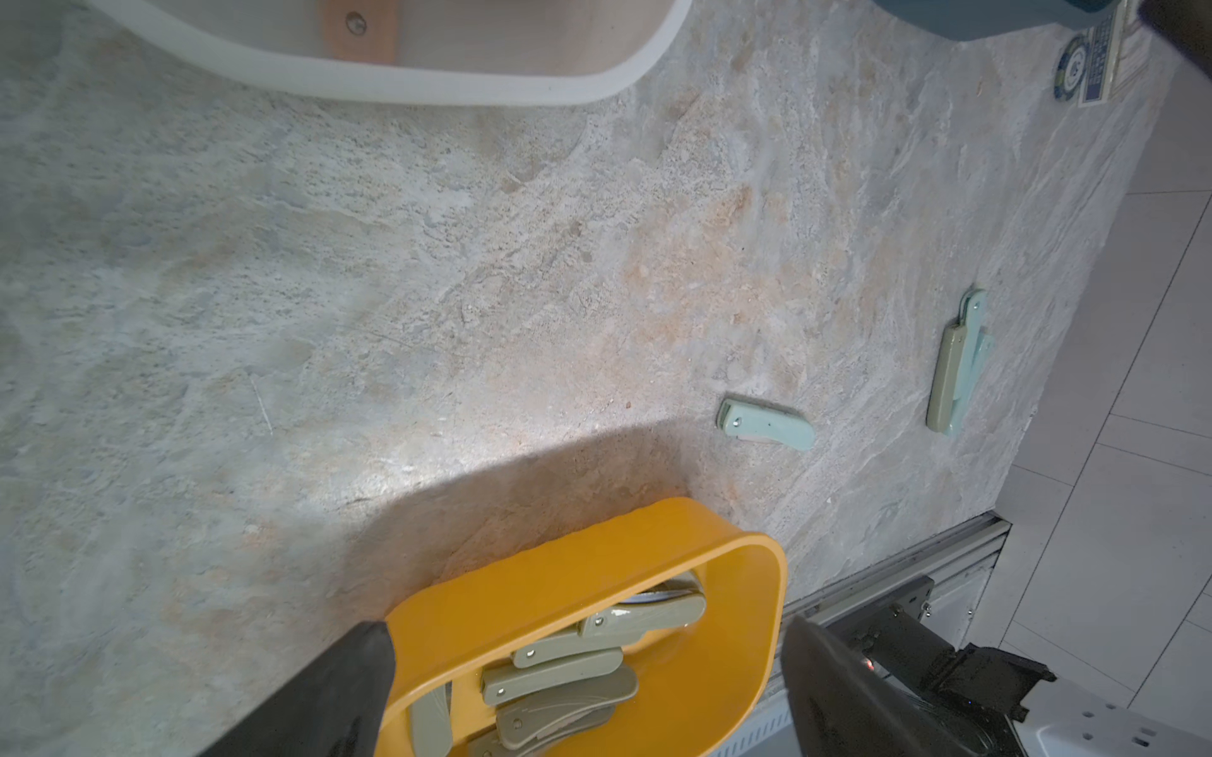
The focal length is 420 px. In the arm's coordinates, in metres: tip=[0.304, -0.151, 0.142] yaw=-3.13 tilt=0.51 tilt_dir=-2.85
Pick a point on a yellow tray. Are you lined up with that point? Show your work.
Yellow tray: at (461, 624)
Going straight down, the gripper lands at: (463, 426)
Offset right in the image ~ -0.016 m
Offset up in the image ~ -0.071 m
Image right, in the arm's axes = (cos(yaw), sin(yaw)) = (cos(-3.13), sin(-3.13)) = (-1.000, -0.012)
Image up, in the arm's axes = (-sin(yaw), cos(yaw)) = (0.012, -1.000)
Move = offset right * image right + offset up * image up = -0.016 * (-1.000, -0.012) + (-0.071) * (0.012, -1.000) = (0.015, 0.071) m
New position = tip + move = (0.304, -0.151) + (0.015, 0.071) = (0.319, -0.080) m
Length of the move = sqrt(0.015**2 + 0.071**2) = 0.073 m
Lined up (within 0.02 m)? 0.073 >= 0.02, so no
